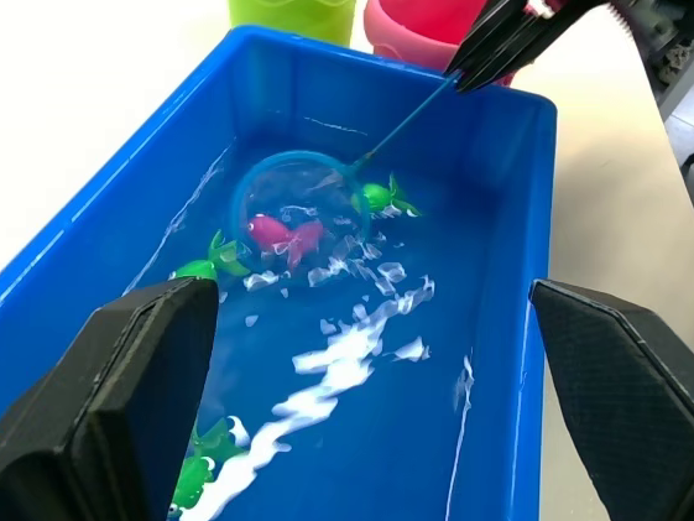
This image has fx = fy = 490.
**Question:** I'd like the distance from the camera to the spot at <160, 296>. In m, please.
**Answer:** Approx. 0.076 m.

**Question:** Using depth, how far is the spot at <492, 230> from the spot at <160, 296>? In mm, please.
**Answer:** Approx. 225 mm.

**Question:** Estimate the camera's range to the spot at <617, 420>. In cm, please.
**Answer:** Approx. 6.8 cm.

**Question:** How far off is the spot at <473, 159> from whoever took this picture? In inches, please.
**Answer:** Approx. 11.2 in.

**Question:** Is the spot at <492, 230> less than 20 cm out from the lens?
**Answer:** Nope.

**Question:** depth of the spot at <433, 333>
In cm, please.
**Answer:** Approx. 22.9 cm.

